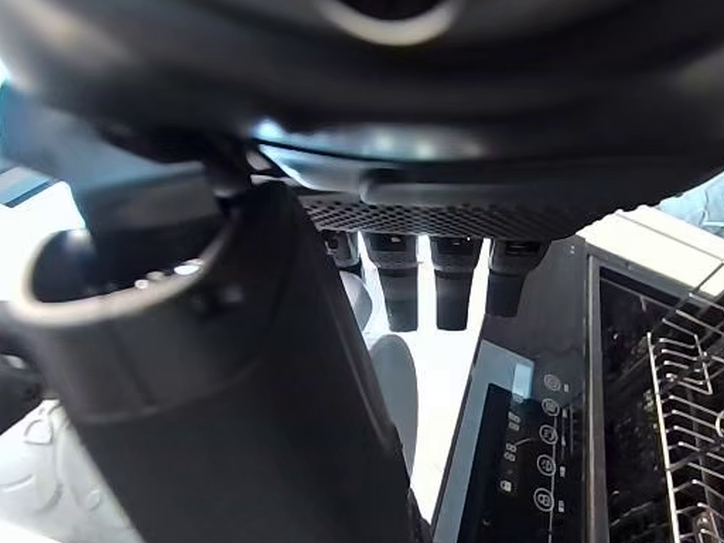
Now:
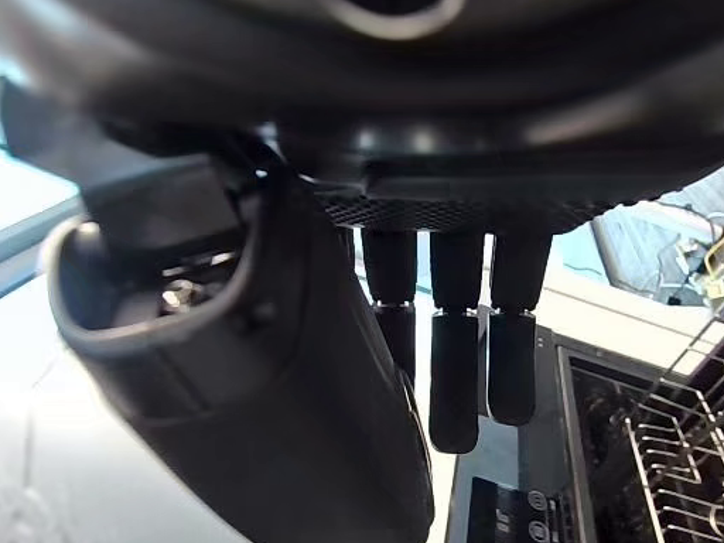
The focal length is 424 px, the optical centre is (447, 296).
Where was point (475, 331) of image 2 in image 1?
hidden
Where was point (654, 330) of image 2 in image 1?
[690, 251]
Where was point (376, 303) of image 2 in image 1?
hidden
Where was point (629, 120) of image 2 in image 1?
on the gripper
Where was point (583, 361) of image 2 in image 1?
[613, 272]
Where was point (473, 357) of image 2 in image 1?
hidden
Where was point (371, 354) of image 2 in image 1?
on the gripper
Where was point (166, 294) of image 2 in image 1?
moved
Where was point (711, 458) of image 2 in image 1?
out of view
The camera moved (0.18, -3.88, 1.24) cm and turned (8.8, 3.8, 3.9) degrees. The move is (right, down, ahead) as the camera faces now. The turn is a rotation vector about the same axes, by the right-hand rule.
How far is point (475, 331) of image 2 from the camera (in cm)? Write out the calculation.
Match in image 1: hidden, so can't triangulate
Estimated depth ≈ 14.1 cm
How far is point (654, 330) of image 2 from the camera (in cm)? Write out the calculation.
Match in image 1: (690, 251)
Lens distortion: small
Corrected for the turn = (690, 251) rotated by (-8.8, -3.8, -3.9) degrees = (651, 302)
Disparity in y = 302 - 330 = -28 px
Pixels from centre = 302 - 296 = 6 px
Depth = (focal length · move down - pixels from centre · move ahead) / disparity = (424 · (-3.88) - 6 · 1.24) / (-28) = (-1645.12 - 7.44) / (-28) = -1652.56 / (-28) = 59.0 cm
